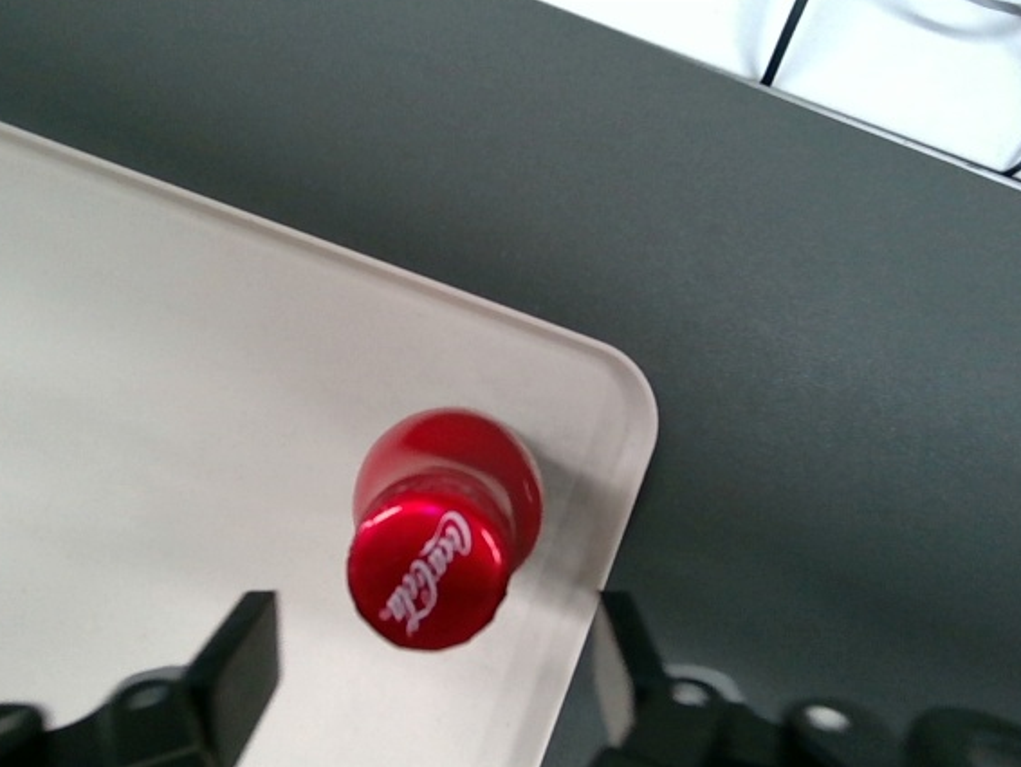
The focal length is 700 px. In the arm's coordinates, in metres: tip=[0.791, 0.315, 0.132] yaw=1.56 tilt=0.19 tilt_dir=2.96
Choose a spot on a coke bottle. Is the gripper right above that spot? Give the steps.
Coke bottle: pixel (428, 567)
Going straight down, the gripper lands at: (441, 523)
Gap right in the image ≈ 0.002 m
Gap up in the image ≈ 0.020 m (measured in the arm's xy plane; from this camera angle, the point appears below the landing spot)
Image right, in the arm's axes = (cos(yaw), sin(yaw)) = (cos(1.56), sin(1.56)) = (0.011, 1.000)
Image up, in the arm's axes = (-sin(yaw), cos(yaw)) = (-1.000, 0.011)
Move = gap right × image right + gap up × image up = 0.002 × (0.011, 1.000) + 0.020 × (-1.000, 0.011) = (-0.020, 0.002) m
Target = tip + move = (0.791, 0.315) + (-0.020, 0.002) = (0.771, 0.317) m
Distance to move = √((-0.020)² + 0.002²) = 0.02010 m
Lined up (within 0.02 m)? 0.02010 ≥ 0.02, so no
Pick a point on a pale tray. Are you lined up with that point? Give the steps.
Pale tray: pixel (103, 341)
Going straight down, the gripper lands at: (441, 523)
Gap right in the image ≈ -0.145 m
Gap up in the image ≈ 0.079 m
Image right, in the arm's axes = (cos(yaw), sin(yaw)) = (cos(1.56), sin(1.56)) = (0.011, 1.000)
Image up, in the arm's axes = (-sin(yaw), cos(yaw)) = (-1.000, 0.011)
Move = gap right × image right + gap up × image up = -0.145 × (0.011, 1.000) + 0.079 × (-1.000, 0.011) = (-0.081, -0.144) m
Target = tip + move = (0.791, 0.315) + (-0.081, -0.144) = (0.710, 0.171) m
Distance to move = √((-0.081)² + (-0.144)²) = 0.165 m
Lined up (within 0.02 m)? 0.165 ≥ 0.02, so no
